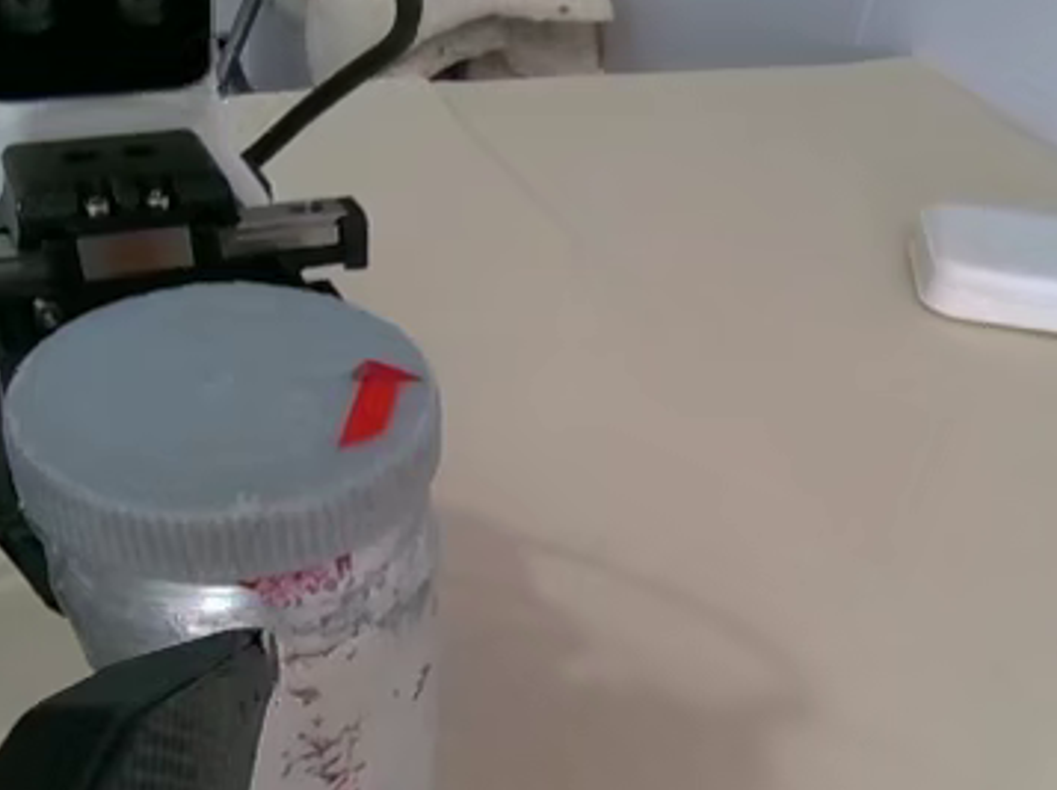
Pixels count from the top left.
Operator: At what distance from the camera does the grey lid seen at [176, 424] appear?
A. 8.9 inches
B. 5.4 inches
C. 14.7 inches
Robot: B. 5.4 inches
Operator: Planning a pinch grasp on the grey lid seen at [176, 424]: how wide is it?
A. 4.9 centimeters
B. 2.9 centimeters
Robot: A. 4.9 centimeters
